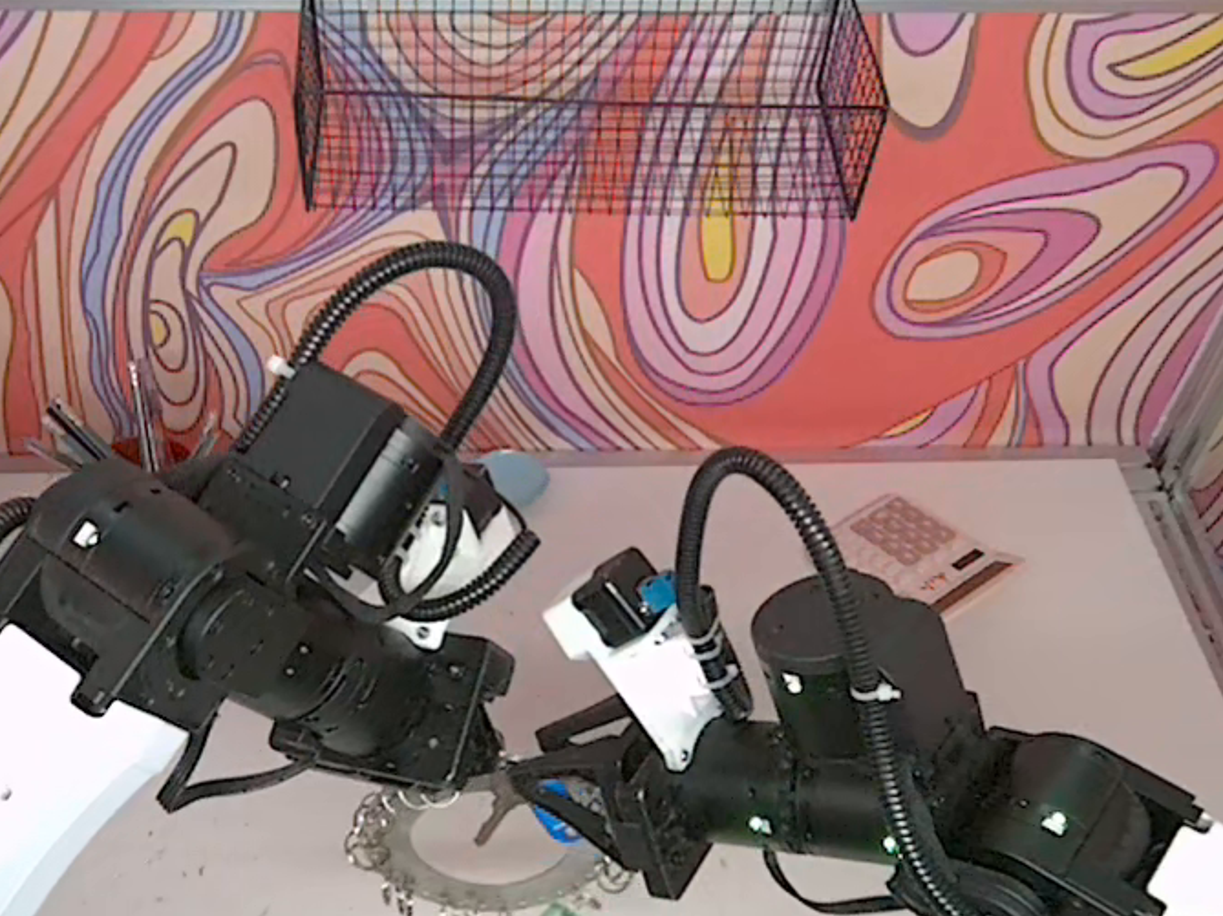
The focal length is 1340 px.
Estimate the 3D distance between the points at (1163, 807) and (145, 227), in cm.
89.0
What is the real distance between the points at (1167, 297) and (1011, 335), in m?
0.131
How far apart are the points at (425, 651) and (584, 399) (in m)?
0.705
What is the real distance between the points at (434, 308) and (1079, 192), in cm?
53.9
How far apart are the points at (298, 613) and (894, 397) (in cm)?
90.8
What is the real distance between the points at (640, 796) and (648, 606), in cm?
8.1
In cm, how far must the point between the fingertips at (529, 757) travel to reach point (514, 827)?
3.7
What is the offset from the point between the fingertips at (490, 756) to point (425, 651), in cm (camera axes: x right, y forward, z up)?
-2.8, -8.2, 5.5
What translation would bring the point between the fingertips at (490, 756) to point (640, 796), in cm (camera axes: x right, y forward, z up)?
6.4, -8.4, -0.7
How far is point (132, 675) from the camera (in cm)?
40.8
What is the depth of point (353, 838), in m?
0.711
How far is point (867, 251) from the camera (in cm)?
113.8
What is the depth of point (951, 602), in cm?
109.7
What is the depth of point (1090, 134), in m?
1.054
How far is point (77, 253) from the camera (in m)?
1.118
